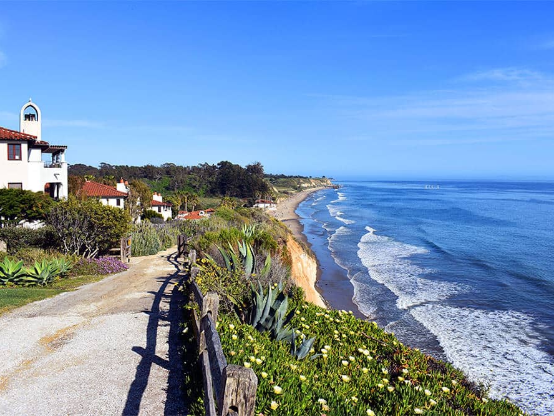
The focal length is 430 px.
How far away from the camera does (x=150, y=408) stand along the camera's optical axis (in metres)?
4.79

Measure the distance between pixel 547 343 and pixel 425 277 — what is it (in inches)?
374

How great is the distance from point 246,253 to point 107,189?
27903 millimetres

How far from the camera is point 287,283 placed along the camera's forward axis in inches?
434

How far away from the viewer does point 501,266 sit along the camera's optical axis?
26.7 meters

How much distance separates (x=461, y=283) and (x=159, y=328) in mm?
19186

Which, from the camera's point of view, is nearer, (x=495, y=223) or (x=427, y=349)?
(x=427, y=349)

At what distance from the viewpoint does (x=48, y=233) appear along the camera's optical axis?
16237mm

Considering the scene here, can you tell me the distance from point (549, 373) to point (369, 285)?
34.0ft

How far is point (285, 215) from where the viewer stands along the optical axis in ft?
203

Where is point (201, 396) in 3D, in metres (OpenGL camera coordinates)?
(-0.83, -2.08, -4.81)

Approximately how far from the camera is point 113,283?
1185 cm

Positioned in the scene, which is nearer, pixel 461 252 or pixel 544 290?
pixel 544 290

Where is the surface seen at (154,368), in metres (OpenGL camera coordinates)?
(-1.64, -2.15, -5.81)

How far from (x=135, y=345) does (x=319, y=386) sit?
313 centimetres

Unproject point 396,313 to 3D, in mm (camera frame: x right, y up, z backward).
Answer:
(4719, -4155, -17113)

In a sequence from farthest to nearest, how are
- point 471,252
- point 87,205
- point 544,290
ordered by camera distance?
1. point 471,252
2. point 544,290
3. point 87,205

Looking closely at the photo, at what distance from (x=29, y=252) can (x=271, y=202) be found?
205 ft

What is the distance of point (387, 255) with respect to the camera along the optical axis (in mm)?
30517

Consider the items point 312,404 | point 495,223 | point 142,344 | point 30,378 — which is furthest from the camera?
point 495,223

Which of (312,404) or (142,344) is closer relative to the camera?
(312,404)

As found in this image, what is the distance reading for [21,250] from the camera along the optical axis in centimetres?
1449

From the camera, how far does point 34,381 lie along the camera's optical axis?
5.54 meters
